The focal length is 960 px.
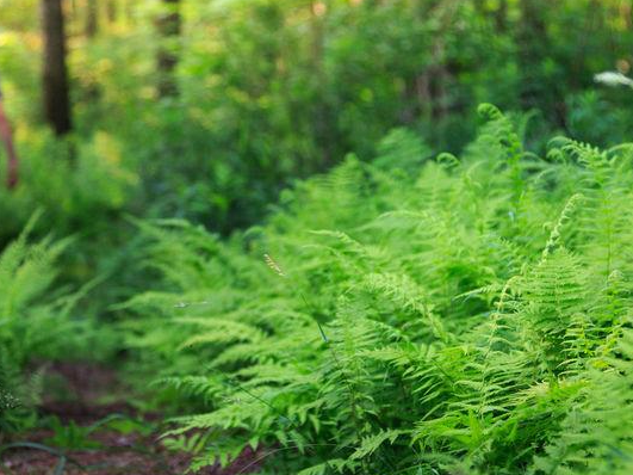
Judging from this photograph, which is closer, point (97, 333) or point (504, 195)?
point (504, 195)

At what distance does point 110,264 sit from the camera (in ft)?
29.6

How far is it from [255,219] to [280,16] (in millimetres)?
3257

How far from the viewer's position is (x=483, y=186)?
524 centimetres

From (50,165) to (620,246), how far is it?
984 centimetres

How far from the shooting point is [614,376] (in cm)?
288

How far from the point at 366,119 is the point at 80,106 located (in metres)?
11.3

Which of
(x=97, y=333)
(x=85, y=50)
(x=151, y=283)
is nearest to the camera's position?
(x=97, y=333)

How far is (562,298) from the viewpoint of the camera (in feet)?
11.6

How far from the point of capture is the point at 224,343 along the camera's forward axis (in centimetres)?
512

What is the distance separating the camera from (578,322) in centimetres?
332

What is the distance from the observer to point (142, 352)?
6.43 metres

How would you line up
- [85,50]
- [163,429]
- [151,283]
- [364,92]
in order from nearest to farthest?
1. [163,429]
2. [151,283]
3. [364,92]
4. [85,50]

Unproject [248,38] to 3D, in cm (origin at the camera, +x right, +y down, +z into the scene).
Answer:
(-77, -226, 1087)

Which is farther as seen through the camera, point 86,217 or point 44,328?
point 86,217

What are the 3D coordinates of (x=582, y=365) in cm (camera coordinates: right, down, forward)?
(90, 43, 326)

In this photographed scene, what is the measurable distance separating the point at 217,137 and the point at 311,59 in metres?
1.45

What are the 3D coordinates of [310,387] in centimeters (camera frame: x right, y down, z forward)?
(-3, 61, 390)

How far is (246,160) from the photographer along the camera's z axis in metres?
9.84

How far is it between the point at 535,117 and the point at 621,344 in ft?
20.2

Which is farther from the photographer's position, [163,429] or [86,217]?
[86,217]

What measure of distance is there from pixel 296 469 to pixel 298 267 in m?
1.29

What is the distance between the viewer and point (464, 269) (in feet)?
13.8
